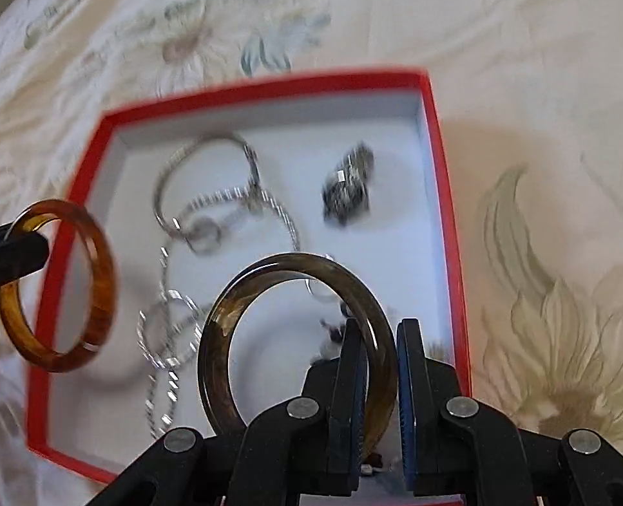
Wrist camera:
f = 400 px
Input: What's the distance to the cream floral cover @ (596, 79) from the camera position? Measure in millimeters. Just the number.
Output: 191
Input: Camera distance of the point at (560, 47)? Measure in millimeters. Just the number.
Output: 209
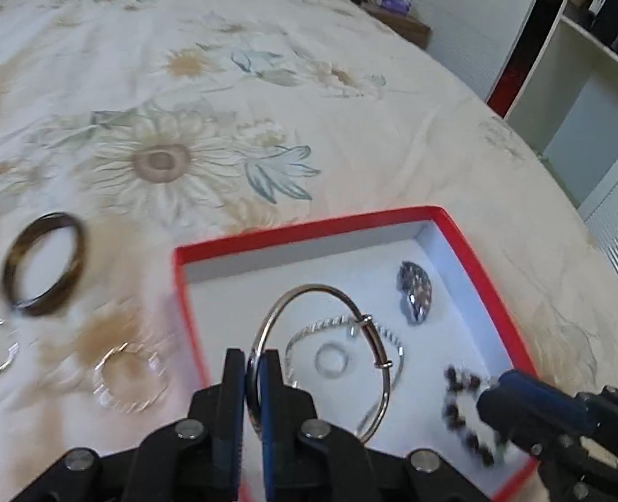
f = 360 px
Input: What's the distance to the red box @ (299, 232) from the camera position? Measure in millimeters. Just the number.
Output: 218
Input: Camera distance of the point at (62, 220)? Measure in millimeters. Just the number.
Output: 202
